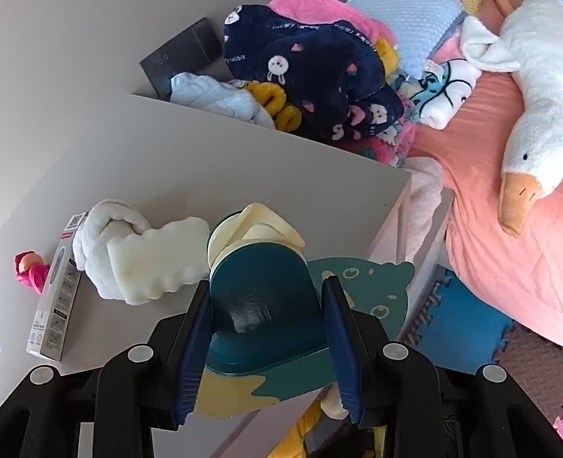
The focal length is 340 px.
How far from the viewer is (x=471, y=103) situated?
65.8cm

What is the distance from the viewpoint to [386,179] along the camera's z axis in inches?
11.01

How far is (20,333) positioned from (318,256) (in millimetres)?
340

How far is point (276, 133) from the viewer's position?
349mm

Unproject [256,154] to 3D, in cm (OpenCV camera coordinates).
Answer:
(-2.5, -7.5, 33.9)

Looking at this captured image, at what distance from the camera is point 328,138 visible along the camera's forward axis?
51.0cm

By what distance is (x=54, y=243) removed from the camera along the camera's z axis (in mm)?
356

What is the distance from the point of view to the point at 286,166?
0.32 meters

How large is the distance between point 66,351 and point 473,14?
133.7 centimetres

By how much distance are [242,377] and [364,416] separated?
0.204ft

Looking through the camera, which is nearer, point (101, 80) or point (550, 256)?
point (101, 80)

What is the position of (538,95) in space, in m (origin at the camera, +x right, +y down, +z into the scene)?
(0.553, -0.268, 0.525)

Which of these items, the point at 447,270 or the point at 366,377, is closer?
the point at 366,377

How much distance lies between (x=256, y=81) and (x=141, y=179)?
0.30 meters

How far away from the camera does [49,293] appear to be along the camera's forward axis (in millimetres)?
273

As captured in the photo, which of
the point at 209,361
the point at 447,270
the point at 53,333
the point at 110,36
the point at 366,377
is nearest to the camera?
the point at 366,377

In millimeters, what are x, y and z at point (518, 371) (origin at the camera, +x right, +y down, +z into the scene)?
(663, 412, 718)

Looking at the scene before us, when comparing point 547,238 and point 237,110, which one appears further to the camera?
point 547,238

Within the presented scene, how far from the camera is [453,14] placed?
70.0 cm

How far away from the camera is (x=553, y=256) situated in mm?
523

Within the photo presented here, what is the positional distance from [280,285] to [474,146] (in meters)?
0.65

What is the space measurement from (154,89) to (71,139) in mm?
183

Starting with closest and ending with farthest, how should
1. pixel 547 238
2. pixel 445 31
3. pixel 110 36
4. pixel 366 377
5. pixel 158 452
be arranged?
pixel 366 377 < pixel 158 452 < pixel 110 36 < pixel 547 238 < pixel 445 31
